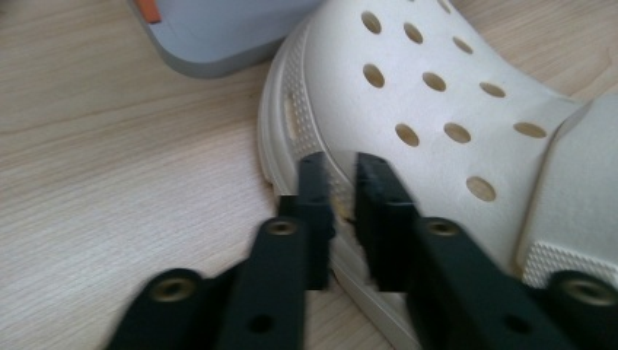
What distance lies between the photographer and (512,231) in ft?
0.256

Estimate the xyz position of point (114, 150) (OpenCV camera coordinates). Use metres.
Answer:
(-0.086, -0.011, 0.140)

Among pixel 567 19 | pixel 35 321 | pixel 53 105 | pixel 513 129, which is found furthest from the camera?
pixel 567 19

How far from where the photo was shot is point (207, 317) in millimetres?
59

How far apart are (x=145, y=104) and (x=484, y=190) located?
5.77 inches

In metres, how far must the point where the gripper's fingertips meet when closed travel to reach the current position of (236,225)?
0.056

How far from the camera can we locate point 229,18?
169 mm

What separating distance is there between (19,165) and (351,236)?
13.7cm

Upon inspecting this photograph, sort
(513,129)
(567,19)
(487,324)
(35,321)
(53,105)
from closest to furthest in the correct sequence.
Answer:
(487,324)
(513,129)
(35,321)
(53,105)
(567,19)

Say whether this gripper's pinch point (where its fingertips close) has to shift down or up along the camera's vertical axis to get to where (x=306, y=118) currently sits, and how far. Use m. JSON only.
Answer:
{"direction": "up", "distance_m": 0.020}

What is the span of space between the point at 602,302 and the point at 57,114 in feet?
0.619

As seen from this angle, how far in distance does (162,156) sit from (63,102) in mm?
50

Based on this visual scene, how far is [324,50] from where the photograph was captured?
10.0cm

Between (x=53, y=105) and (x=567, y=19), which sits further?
(x=567, y=19)

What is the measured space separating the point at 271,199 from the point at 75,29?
0.419 ft

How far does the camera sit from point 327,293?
0.466 ft

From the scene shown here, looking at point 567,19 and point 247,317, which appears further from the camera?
point 567,19

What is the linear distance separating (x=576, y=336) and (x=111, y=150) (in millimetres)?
162

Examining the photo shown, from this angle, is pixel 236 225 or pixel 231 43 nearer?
pixel 236 225

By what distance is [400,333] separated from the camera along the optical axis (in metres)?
0.106

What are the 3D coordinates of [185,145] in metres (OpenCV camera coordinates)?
(-0.058, -0.014, 0.149)

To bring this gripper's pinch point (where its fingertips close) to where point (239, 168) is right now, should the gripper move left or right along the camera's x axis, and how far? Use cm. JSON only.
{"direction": "left", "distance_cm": 4.3}

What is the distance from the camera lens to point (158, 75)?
0.157 m

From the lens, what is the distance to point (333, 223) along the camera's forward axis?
7.7 centimetres

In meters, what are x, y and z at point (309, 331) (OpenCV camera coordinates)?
(0.000, 0.067, 0.135)

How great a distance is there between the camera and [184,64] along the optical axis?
0.507 feet

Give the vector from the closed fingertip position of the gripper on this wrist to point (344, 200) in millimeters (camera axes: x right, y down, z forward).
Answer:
(1, 6, -13)
